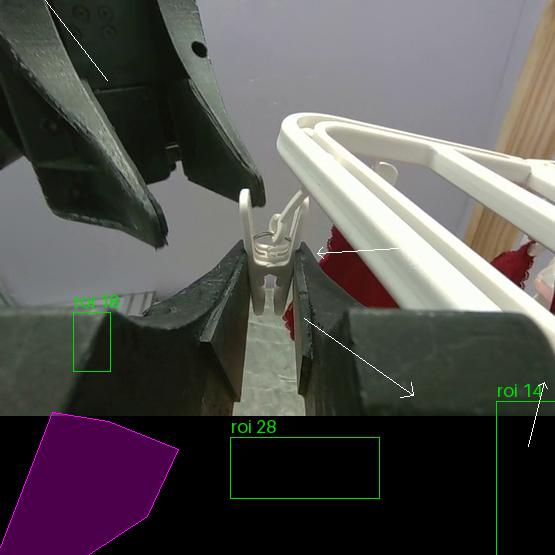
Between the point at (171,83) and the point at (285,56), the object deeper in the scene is the point at (285,56).
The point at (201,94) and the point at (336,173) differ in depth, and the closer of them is the point at (336,173).
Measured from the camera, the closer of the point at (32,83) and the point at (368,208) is the point at (368,208).
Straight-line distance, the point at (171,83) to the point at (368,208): 12.1 cm.
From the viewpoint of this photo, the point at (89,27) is 14.8 cm away.
